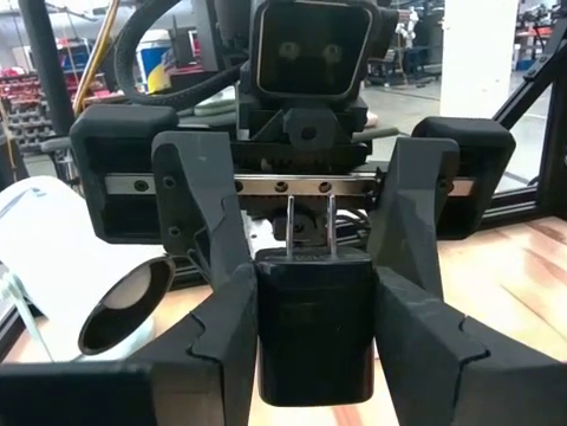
The extra depth of the spot at pixel [26, 257] over the black plug adapter located at [313, 320] is 0.23 m.
Comparing the spot at pixel [145, 184] and the spot at pixel [470, 72], the more distant object is the spot at pixel [470, 72].
From the spot at pixel [379, 402] to the black plug adapter located at [313, 320] it is 0.26 m.
In camera coordinates, the spot at pixel [424, 149] has a depth of 0.15 m.
Relative to the camera, the spot at pixel [129, 220] sits at a depth of 0.17 m.
Comparing the spot at pixel [315, 391] with the spot at pixel [379, 402], the object at greater depth is the spot at pixel [379, 402].
